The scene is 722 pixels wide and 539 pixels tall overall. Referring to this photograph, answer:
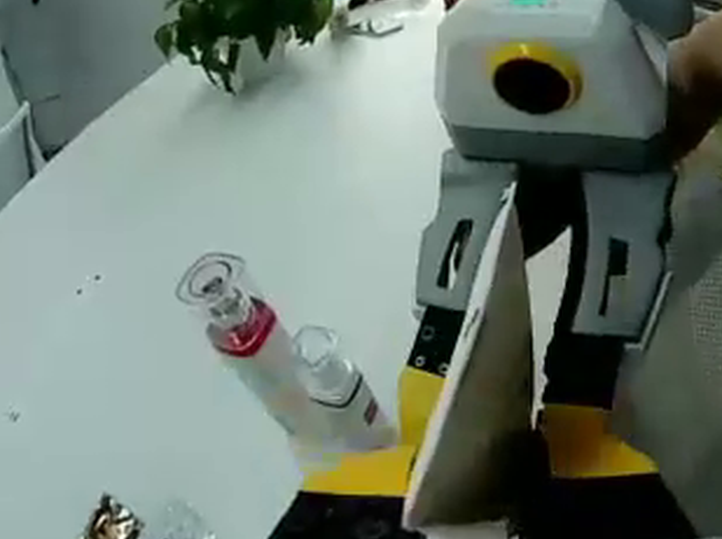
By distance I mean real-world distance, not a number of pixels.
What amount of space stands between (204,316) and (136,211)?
0.541 meters

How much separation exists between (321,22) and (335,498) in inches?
42.59

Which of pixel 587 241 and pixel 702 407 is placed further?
pixel 702 407

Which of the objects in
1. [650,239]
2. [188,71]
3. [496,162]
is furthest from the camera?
[188,71]

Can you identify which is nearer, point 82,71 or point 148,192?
point 148,192

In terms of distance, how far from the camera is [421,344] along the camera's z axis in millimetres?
162

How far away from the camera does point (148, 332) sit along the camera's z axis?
1.684ft

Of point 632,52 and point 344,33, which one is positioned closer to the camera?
point 632,52

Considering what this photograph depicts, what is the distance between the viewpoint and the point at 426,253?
17.6cm

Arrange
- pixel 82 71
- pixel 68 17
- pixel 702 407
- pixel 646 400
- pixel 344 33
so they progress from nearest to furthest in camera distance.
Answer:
pixel 702 407 → pixel 646 400 → pixel 344 33 → pixel 68 17 → pixel 82 71

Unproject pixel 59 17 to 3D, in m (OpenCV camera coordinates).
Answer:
(-2.150, -1.551, 2.570)

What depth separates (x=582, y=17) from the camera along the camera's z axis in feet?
0.364

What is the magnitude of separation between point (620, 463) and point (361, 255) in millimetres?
441

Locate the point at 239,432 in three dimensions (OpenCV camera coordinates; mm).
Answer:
(-106, 137, 394)

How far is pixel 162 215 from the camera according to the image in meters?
0.691

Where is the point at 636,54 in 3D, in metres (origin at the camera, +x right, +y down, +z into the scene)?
(0.077, -0.061, 0.115)

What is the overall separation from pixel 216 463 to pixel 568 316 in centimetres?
33.1

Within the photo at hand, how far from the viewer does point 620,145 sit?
142mm

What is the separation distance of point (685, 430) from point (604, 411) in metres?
0.220

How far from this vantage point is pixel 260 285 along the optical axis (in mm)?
522

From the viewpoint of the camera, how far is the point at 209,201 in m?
0.684

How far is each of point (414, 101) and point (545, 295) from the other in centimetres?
45.9

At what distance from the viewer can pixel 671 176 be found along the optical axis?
0.469 feet
